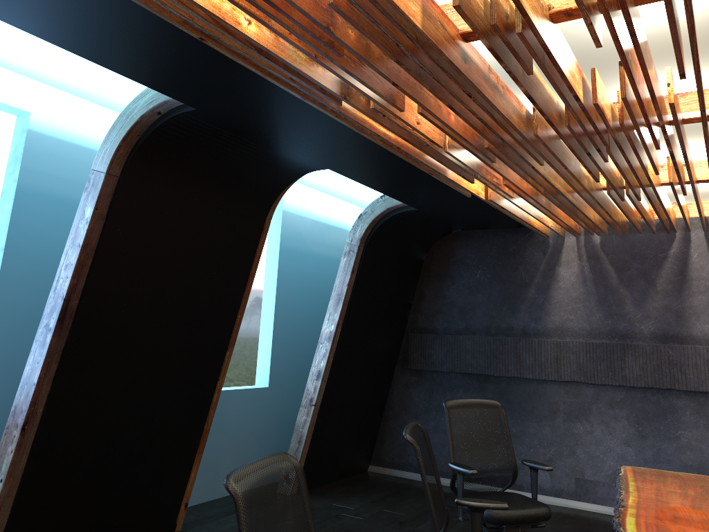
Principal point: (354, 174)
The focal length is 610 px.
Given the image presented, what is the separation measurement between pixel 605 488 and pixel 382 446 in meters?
2.68

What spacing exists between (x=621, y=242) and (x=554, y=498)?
9.51ft

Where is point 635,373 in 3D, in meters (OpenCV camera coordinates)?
(3.00, 2.12, 6.50)

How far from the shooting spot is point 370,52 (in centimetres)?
284

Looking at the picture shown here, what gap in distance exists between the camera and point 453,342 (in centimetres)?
761

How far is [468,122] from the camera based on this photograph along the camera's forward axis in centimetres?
355

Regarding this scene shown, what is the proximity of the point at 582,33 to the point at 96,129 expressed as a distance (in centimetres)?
407

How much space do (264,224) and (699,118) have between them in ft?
11.3

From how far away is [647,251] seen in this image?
6739 millimetres

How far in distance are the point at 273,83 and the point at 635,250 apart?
5125 mm

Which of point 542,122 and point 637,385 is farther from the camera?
point 637,385

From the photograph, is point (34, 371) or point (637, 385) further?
point (637, 385)

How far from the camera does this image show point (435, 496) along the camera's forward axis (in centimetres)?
333

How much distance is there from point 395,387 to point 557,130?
5293mm

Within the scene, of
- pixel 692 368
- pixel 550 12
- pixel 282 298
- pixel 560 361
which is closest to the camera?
pixel 550 12

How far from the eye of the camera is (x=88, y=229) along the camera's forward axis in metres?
4.01

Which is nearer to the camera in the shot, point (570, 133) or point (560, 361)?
point (570, 133)

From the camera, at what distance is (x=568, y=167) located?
14.4 feet

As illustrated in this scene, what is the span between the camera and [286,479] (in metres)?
2.27

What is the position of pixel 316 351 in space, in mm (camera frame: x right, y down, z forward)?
(-417, 1952, 6713)

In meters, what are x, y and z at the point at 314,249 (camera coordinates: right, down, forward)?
(-0.53, 0.99, 8.08)

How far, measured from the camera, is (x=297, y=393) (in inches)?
295

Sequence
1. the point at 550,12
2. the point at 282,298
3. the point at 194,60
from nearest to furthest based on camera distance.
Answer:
1. the point at 550,12
2. the point at 194,60
3. the point at 282,298
